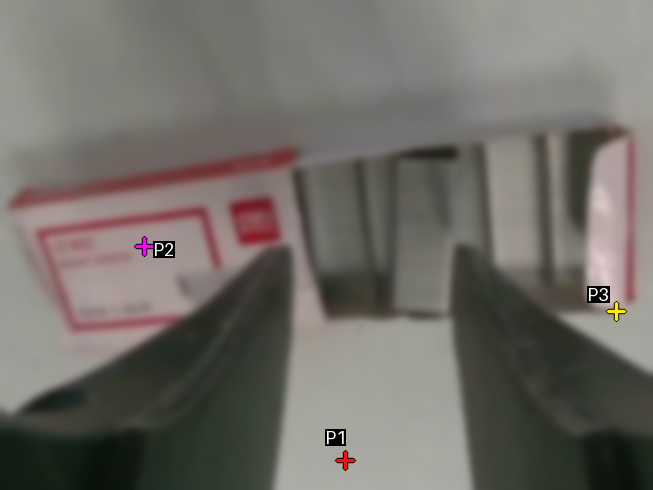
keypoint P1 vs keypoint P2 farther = keypoint P1
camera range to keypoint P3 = 16.5 centimetres
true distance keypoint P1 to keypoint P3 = 7.9 centimetres
